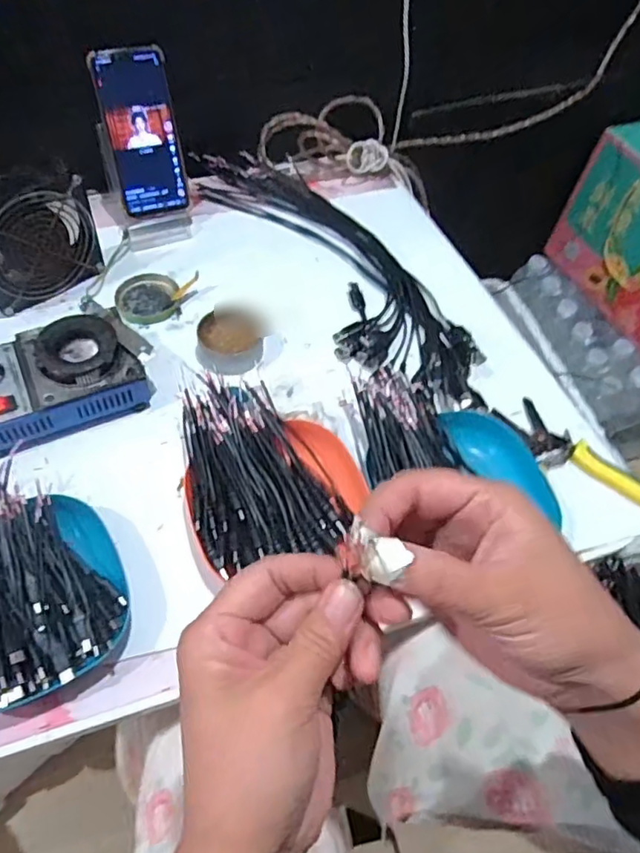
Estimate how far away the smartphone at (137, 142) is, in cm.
65.0
